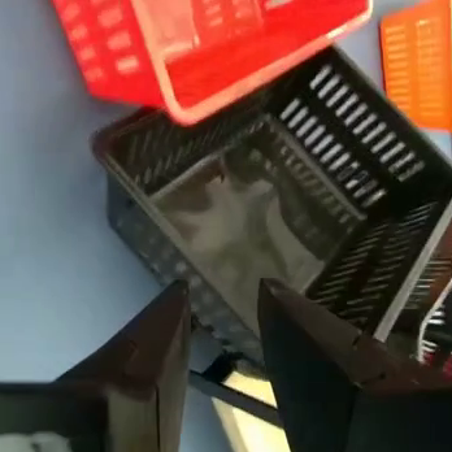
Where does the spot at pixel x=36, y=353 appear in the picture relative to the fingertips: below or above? Below
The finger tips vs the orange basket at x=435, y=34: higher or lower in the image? Lower
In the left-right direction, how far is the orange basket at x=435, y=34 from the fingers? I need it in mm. Right: 184 mm
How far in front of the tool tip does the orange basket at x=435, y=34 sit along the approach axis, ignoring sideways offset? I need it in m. 0.255 m
